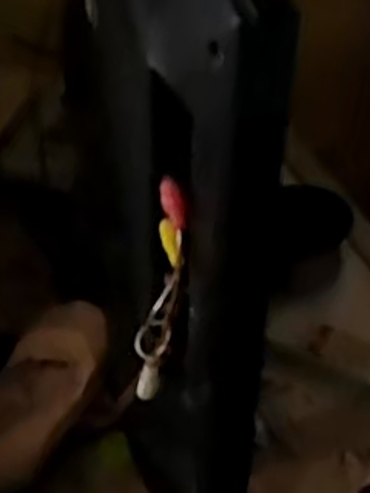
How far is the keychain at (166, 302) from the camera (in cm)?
53.6
